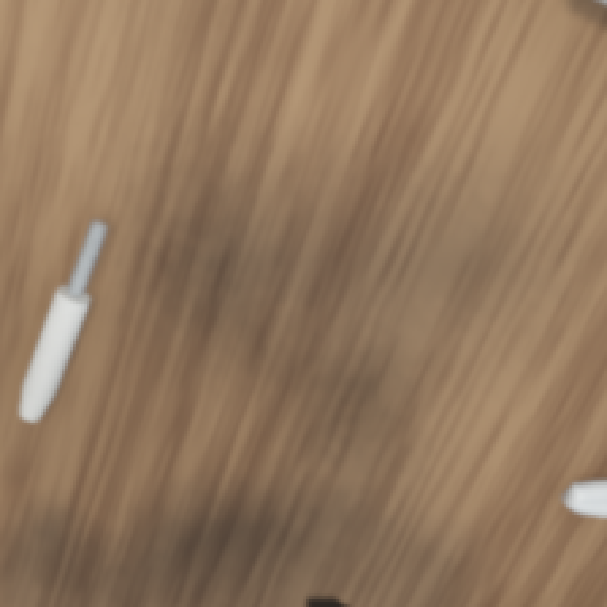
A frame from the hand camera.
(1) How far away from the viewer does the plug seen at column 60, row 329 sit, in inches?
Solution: 8.1in
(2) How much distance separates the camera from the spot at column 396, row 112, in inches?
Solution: 8.2in
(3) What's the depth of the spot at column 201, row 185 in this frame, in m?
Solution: 0.206m
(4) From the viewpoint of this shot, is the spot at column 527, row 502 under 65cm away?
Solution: yes
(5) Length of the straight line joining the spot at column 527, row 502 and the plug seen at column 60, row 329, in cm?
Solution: 12.9cm
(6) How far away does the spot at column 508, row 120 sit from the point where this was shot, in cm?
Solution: 21.3cm
